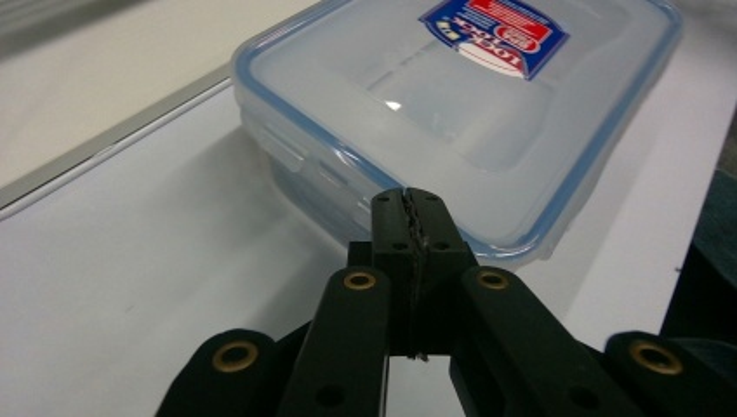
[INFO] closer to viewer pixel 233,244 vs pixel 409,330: pixel 409,330
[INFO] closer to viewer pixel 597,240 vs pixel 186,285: pixel 186,285
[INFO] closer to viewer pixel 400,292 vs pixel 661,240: pixel 400,292
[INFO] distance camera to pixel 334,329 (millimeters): 61
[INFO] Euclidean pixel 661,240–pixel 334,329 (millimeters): 209
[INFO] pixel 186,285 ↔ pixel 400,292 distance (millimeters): 113
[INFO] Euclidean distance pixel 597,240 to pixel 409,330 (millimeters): 154
